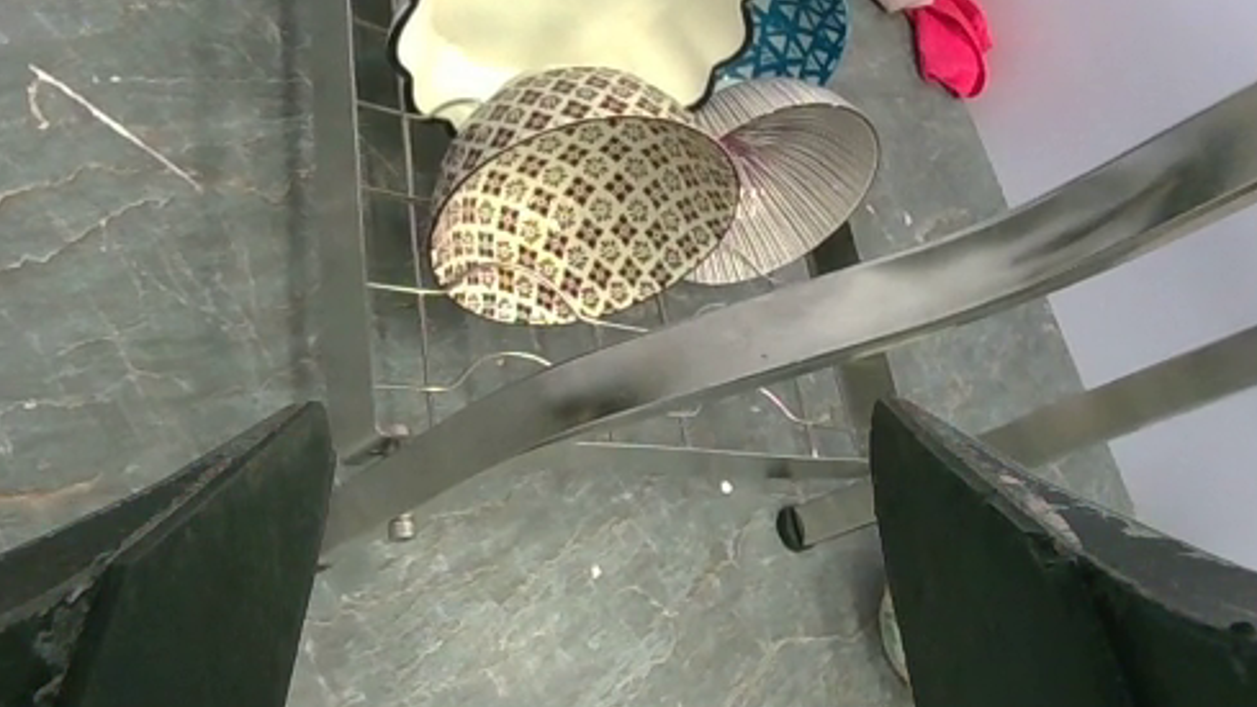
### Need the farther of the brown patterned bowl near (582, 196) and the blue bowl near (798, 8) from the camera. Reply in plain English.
Comparing the blue bowl near (798, 8) and the brown patterned bowl near (582, 196), the more distant object is the blue bowl.

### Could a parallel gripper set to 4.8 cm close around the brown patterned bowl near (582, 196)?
No

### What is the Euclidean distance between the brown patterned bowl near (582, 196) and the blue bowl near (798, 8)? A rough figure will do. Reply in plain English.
The blue bowl near (798, 8) lies at a distance from the brown patterned bowl near (582, 196) of about 16 cm.

